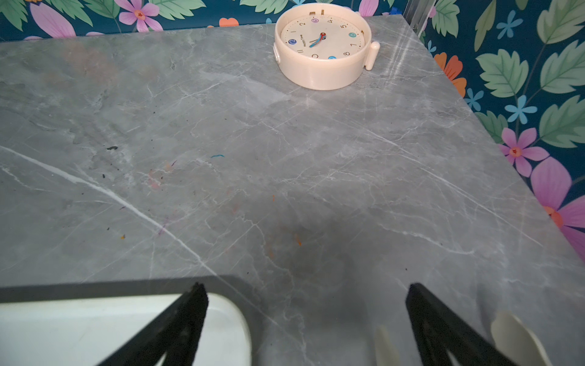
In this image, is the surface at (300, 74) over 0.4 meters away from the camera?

no

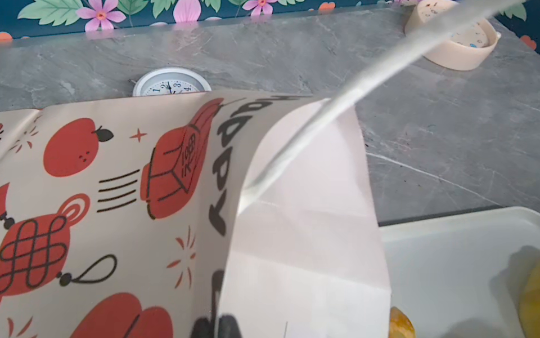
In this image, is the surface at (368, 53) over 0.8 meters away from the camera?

no

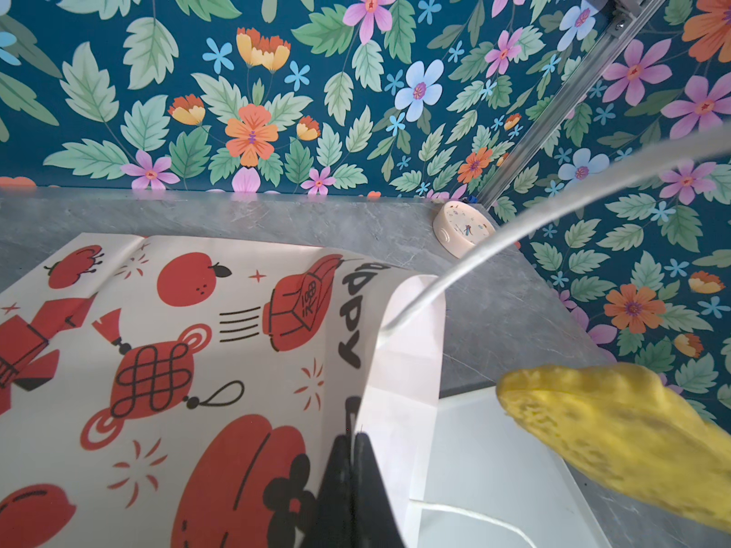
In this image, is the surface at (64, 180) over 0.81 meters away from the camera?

no

